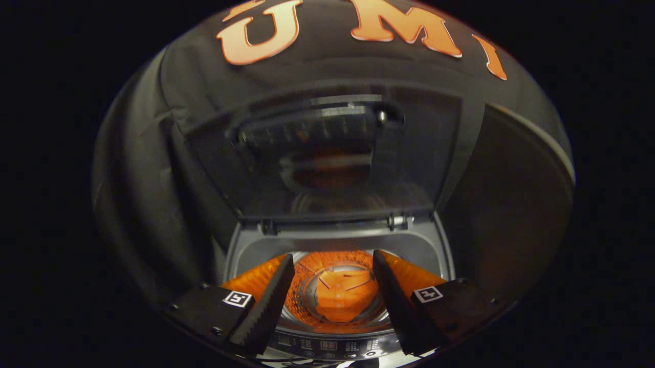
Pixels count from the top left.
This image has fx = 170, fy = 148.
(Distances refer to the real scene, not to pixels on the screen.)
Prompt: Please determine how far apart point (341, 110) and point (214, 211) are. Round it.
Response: 29in

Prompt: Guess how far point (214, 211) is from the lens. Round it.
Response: 24in

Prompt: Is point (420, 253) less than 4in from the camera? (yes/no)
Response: no

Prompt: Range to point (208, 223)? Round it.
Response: 23in

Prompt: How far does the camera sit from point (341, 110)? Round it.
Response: 7in

